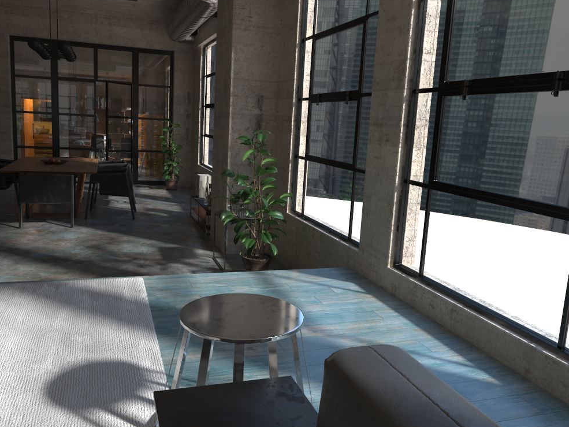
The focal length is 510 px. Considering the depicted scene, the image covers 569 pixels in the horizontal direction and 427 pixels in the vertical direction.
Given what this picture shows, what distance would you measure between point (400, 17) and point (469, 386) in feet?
8.15

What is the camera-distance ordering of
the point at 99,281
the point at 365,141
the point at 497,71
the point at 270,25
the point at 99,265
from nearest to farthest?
the point at 497,71 < the point at 99,281 < the point at 365,141 < the point at 99,265 < the point at 270,25

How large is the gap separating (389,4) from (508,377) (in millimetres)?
2635

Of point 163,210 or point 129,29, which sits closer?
point 163,210

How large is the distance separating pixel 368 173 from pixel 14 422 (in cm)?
290

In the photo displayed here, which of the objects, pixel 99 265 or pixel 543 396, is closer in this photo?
pixel 543 396

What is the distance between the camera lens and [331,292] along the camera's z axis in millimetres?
3649

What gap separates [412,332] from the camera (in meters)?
3.01

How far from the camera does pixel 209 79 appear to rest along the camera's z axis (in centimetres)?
1041

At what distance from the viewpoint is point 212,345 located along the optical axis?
210 centimetres

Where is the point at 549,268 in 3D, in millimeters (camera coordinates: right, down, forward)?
(1281, 265, 2479)

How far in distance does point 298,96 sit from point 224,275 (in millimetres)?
2531

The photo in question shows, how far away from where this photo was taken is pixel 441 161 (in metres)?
3.27

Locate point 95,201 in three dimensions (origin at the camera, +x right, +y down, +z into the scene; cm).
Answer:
(-344, -21, 930)

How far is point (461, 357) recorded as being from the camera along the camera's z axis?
8.91 feet

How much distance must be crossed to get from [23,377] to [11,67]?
10.5 meters

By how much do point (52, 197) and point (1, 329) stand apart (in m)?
4.82

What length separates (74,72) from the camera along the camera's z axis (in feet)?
37.1

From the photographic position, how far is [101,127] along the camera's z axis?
17562 mm

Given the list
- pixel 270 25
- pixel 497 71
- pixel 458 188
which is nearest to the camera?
pixel 497 71

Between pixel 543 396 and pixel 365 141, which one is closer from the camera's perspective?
pixel 543 396

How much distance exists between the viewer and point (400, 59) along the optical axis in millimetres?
3582

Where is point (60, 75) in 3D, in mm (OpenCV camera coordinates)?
(-4915, -3028, 11219)
